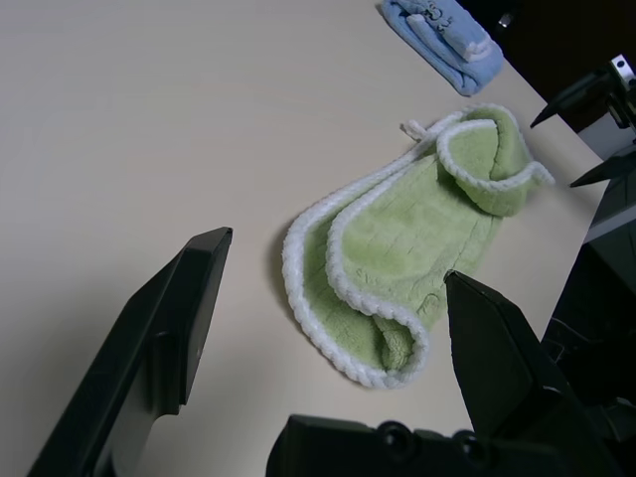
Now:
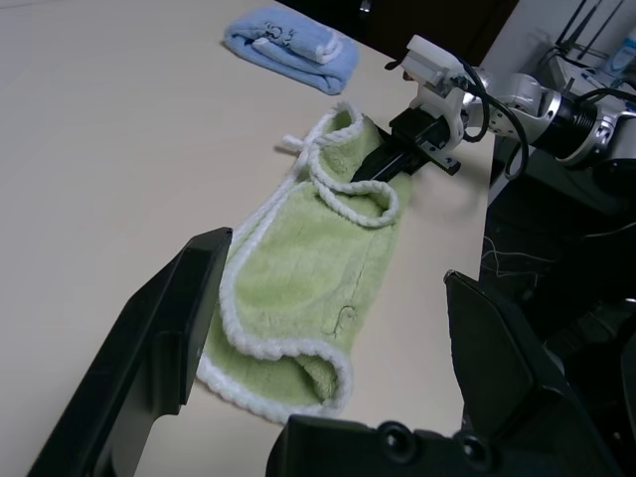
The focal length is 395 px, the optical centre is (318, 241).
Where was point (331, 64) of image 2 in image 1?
[475, 64]
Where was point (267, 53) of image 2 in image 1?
[418, 31]
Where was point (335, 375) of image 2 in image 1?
[412, 350]
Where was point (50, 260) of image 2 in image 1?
[187, 147]
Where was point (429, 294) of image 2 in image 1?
hidden
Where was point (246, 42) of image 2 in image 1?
[402, 13]
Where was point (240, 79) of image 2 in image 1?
[385, 47]
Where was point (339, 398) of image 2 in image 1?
[408, 374]
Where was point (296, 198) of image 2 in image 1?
[413, 176]
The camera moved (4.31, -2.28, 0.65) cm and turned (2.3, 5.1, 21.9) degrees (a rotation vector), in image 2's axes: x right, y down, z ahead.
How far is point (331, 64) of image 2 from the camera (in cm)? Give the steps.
Same point in image 1: (475, 64)
Lens distortion: small
With the camera's turn undone = (475, 64) rotated by (-2.3, -5.1, -21.9) degrees = (364, 49)
Shift in x = 364 − 331 = 33 px
Pixels from centre = 364 − 318 = 46 px
Depth = (focal length × move right − pixels from centre × move ahead) / shift = (395 × 4.31 − 46 × 0.65) / 33 = (1702.45 − 29.9) / 33 = 1672.55 / 33 = 50.7 cm
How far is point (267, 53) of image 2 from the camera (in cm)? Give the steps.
Same point in image 1: (418, 31)
Lens distortion: small
With the camera's turn undone = (418, 31) rotated by (-2.3, -5.1, -21.9) degrees = (301, 38)
Shift in x = 301 − 267 = 34 px
Pixels from centre = 301 − 318 = -17 px
Depth = (focal length × move right − pixels from centre × move ahead) / shift = (395 × 4.31 − (-17) × 0.65) / 34 = (1702.45 − (-11.05)) / 34 = 1713.5 / 34 = 50.4 cm
